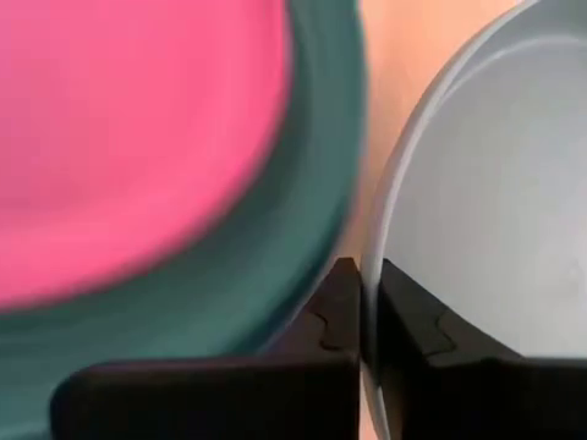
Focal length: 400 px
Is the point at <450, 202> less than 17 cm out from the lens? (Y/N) Y.
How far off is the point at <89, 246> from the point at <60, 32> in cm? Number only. 7.1
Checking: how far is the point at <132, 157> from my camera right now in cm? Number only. 14.0
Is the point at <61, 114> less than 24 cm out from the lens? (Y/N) Y.
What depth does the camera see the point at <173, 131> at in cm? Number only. 14.5
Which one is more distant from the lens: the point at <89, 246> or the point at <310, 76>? point at <310, 76>
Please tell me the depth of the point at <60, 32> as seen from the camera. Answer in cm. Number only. 13.5
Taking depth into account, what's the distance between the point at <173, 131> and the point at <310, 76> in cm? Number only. 6.1
